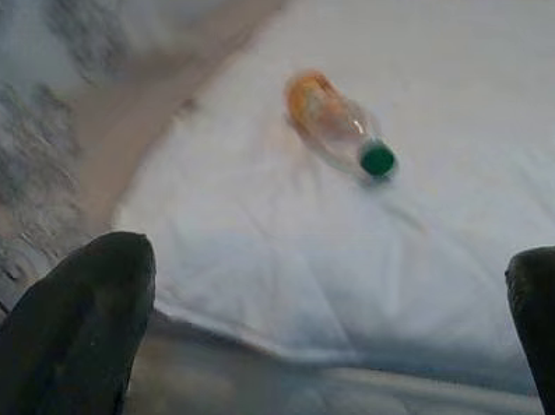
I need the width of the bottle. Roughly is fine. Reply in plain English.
Close to 6 cm.
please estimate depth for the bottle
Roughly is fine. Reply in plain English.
Maybe 57 cm.
